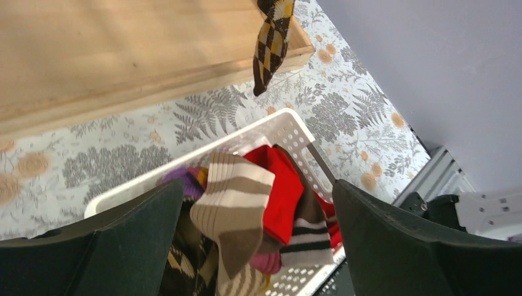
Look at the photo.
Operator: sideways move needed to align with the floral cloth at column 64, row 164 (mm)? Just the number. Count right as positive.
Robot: -243
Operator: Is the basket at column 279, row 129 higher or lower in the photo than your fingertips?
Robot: higher
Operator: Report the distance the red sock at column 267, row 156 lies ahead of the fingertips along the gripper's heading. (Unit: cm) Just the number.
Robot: 13.5
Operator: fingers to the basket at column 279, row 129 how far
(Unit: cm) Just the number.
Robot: 28.3
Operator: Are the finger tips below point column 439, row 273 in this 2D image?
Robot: no
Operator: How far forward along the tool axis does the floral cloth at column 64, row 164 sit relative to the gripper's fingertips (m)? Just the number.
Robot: 0.112
